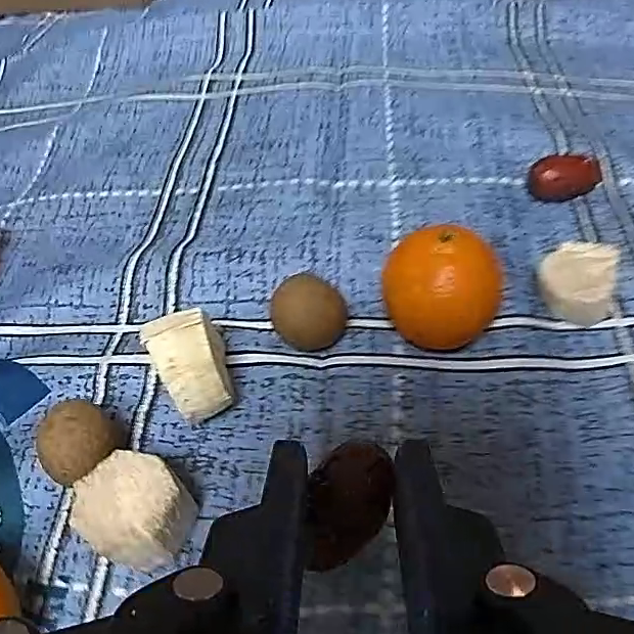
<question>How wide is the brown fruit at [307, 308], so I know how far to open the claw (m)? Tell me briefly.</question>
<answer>A gripper closing on the brown fruit at [307, 308] needs an opening of about 0.022 metres.</answer>
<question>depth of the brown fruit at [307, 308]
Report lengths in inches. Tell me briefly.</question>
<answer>From the lens, the brown fruit at [307, 308] is about 6.8 inches away.</answer>
